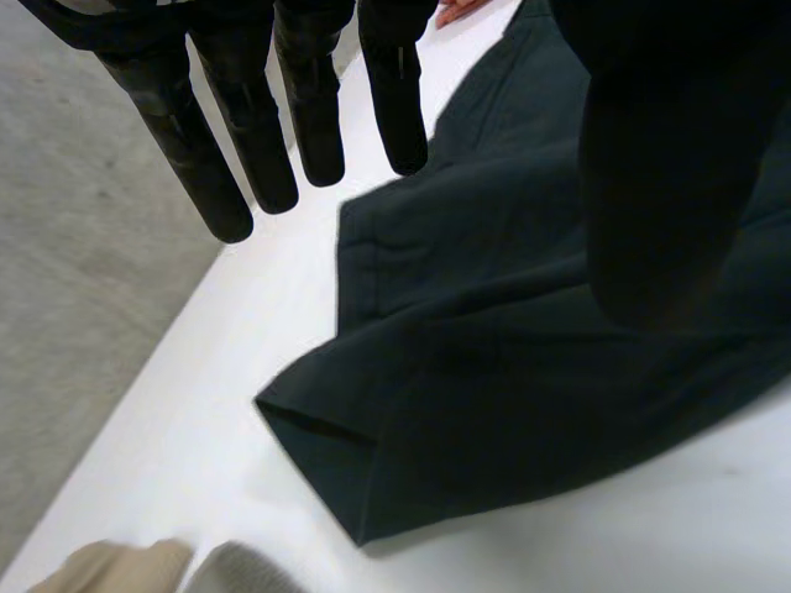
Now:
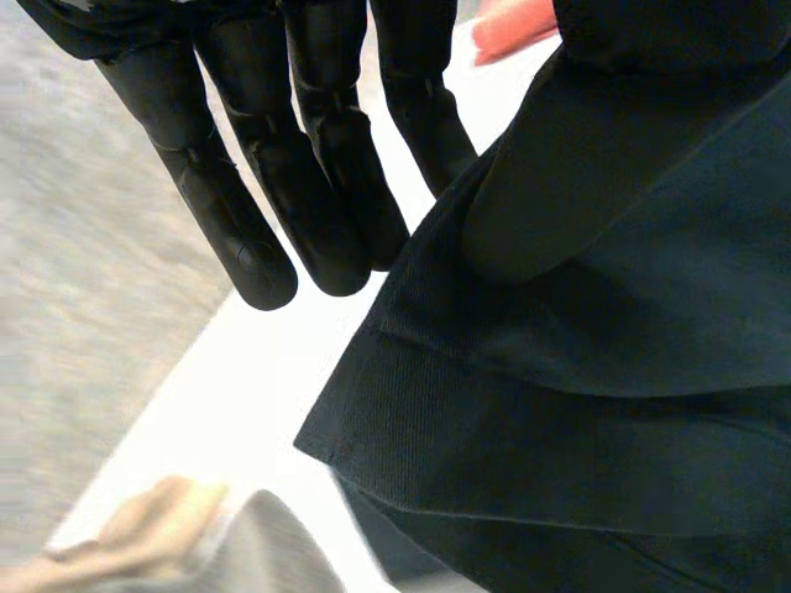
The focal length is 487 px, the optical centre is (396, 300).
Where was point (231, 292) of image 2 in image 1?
[181, 308]
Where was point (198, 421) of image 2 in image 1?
[139, 464]
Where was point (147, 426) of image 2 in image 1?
[75, 483]
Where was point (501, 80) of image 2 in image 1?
[472, 27]
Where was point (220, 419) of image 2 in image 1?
[168, 455]
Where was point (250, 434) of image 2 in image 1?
[209, 466]
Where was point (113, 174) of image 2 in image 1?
[10, 169]
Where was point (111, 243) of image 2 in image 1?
[14, 254]
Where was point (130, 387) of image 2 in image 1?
[50, 435]
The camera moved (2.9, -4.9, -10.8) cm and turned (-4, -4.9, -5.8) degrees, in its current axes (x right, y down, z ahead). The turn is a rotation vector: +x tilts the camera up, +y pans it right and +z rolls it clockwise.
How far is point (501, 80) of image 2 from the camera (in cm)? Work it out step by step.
In image 1: (472, 27)
Lens distortion: small
With the camera's turn undone = (472, 27) rotated by (4, 4.9, 5.8) degrees = (551, -14)
Shift in y = -14 − 80 = -94 px
Pixels from centre = -14 − 300 = -314 px
Depth = (focal length × move down − pixels from centre × move ahead) / shift = (487 × (-4.9) − (-314) × (-10.8)) / (-94) = (-2386.3 − 3391.2) / (-94) = -5777.5 / (-94) = 61.5 cm
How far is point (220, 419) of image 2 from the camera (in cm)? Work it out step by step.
In image 1: (168, 455)
Lens distortion: small
With the camera's turn undone = (168, 455) rotated by (4, 4.9, 5.8) degrees = (208, 393)
Shift in y = 393 − 419 = -26 px
Pixels from centre = 393 − 300 = 93 px
Depth = (focal length × move down − pixels from centre × move ahead) / shift = (487 × (-4.9) − 93 × (-10.8)) / (-26) = (-2386.3 − (-1004.4)) / (-26) = -1381.9 / (-26) = 53.2 cm
